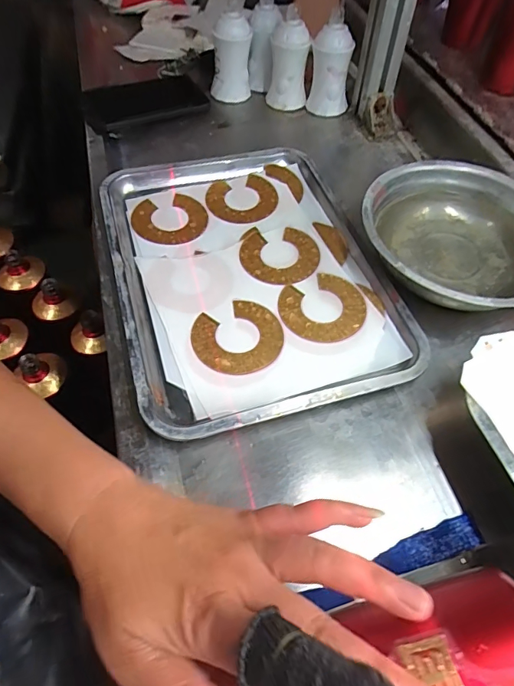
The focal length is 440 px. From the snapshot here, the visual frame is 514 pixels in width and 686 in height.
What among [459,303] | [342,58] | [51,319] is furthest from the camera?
[51,319]

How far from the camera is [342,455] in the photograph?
0.357 meters

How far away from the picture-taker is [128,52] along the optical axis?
0.758 meters

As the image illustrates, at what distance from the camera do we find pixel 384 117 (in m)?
0.632

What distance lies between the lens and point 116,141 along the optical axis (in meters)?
0.596

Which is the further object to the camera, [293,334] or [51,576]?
[293,334]

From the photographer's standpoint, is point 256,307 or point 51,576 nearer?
point 51,576

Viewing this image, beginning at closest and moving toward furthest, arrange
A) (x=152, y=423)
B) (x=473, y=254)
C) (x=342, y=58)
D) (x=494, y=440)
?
(x=494, y=440), (x=152, y=423), (x=473, y=254), (x=342, y=58)

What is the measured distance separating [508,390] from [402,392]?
8.2 cm

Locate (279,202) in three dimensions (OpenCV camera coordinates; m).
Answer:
(0.026, -0.166, 0.526)

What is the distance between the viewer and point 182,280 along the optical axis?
1.477 ft

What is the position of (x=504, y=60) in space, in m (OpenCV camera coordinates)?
(0.358, -0.408, 0.647)

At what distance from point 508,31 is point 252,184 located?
17.76 inches

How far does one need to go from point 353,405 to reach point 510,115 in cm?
51.8

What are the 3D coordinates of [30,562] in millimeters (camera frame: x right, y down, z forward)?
(-146, 142, 285)

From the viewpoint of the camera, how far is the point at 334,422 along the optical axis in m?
0.371

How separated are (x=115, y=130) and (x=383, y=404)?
496mm

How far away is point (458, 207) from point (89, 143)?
1.508 feet

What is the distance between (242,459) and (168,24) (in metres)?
0.791

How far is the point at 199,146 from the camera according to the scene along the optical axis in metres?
0.640

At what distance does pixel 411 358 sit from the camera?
39.7 cm

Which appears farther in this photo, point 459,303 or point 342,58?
point 342,58

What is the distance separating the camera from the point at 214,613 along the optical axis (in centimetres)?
18.8
